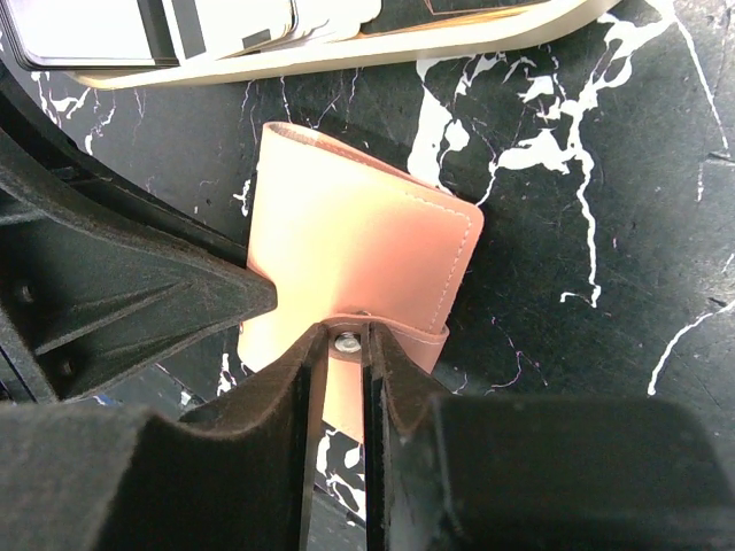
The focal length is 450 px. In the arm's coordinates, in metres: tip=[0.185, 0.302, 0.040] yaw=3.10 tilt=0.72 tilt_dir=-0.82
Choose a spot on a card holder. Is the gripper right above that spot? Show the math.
Card holder: at (358, 243)
Where the gripper would land: (350, 325)
Error right in the picture ~ 0.000 m
Error up in the picture ~ 0.027 m
Picture right, in the arm's axes = (cos(yaw), sin(yaw)) = (cos(3.10), sin(3.10)) = (-0.999, 0.042)
Picture up, in the arm's axes = (-sin(yaw), cos(yaw)) = (-0.042, -0.999)
Move = error right * picture right + error up * picture up = 0.000 * (-0.999, 0.042) + 0.027 * (-0.042, -0.999) = (-0.001, -0.027) m
Target = tip + move = (0.185, 0.302) + (-0.001, -0.027) = (0.184, 0.275) m
Distance to move = sqrt((-0.001)**2 + (-0.027)**2) = 0.027 m
Lined up (within 0.02 m)? 0.027 >= 0.02, so no
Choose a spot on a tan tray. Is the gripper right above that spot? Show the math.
Tan tray: at (552, 20)
Where the gripper would land: (350, 325)
Error right in the picture ~ 0.056 m
Error up in the picture ~ 0.084 m
Picture right, in the arm's axes = (cos(yaw), sin(yaw)) = (cos(3.10), sin(3.10)) = (-0.999, 0.042)
Picture up, in the arm's axes = (-sin(yaw), cos(yaw)) = (-0.042, -0.999)
Move = error right * picture right + error up * picture up = 0.056 * (-0.999, 0.042) + 0.084 * (-0.042, -0.999) = (-0.059, -0.082) m
Target = tip + move = (0.185, 0.302) + (-0.059, -0.082) = (0.126, 0.220) m
Distance to move = sqrt((-0.059)**2 + (-0.082)**2) = 0.101 m
Lined up (within 0.02 m)? 0.101 >= 0.02, so no
